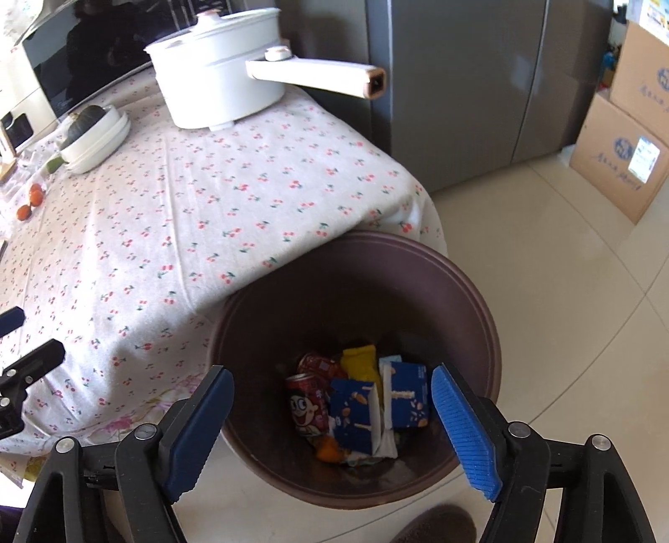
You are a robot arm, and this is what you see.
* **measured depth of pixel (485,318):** 25 cm
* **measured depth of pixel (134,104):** 50 cm
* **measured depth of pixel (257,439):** 26 cm
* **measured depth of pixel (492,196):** 71 cm
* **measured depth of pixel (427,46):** 37 cm
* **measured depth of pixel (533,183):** 74 cm
